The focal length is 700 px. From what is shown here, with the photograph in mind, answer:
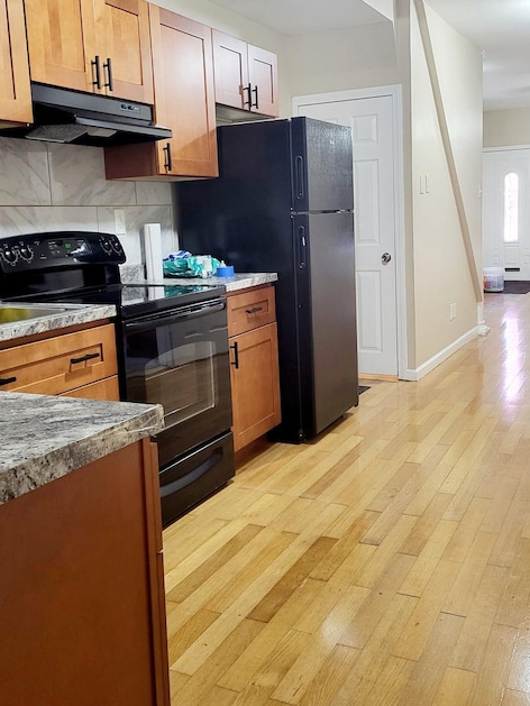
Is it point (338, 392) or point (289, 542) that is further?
point (338, 392)

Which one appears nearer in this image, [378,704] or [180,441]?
[378,704]

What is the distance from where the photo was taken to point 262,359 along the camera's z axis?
3483mm

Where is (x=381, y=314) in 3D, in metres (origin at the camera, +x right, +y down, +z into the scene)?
(0.81, -0.27, 4.90)

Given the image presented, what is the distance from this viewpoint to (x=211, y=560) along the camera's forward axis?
8.19 feet

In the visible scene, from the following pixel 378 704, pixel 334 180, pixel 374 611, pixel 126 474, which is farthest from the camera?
pixel 334 180

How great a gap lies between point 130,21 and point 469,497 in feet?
7.98

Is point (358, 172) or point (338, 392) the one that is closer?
point (338, 392)

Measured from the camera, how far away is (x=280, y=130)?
3358 mm

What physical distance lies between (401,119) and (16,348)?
10.9 feet

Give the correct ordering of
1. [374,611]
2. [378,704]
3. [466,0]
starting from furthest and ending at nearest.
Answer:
1. [466,0]
2. [374,611]
3. [378,704]

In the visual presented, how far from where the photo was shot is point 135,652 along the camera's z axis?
113cm

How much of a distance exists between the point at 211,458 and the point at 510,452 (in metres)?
1.48

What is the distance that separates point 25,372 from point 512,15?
14.7ft

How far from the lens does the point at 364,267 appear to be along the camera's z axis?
4926 millimetres

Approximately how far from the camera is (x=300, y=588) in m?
2.29

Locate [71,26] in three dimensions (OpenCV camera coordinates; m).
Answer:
(-0.72, -1.22, 2.55)

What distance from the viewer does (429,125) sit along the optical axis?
4.90m

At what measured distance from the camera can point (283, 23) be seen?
4451 millimetres

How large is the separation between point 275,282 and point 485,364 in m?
2.41

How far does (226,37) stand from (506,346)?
3.64 metres

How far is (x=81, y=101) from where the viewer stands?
8.32 feet

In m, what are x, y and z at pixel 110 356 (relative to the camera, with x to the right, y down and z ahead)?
(-0.55, 0.01, 2.49)
